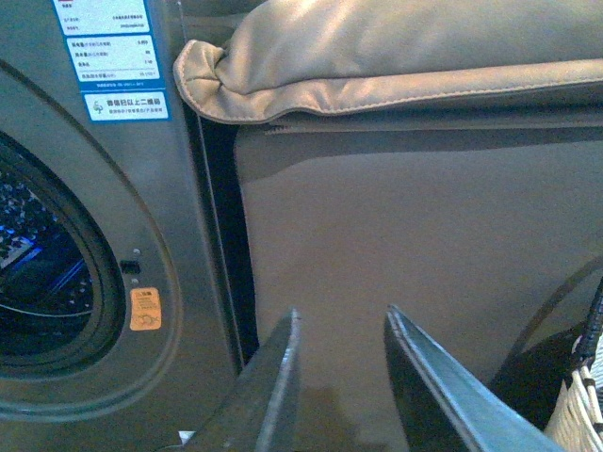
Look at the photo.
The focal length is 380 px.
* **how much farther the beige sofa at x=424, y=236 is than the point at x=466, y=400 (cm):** 28.4
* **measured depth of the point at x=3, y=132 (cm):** 30.6
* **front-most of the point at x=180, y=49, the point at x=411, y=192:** point at x=180, y=49
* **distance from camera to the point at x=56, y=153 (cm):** 31.3
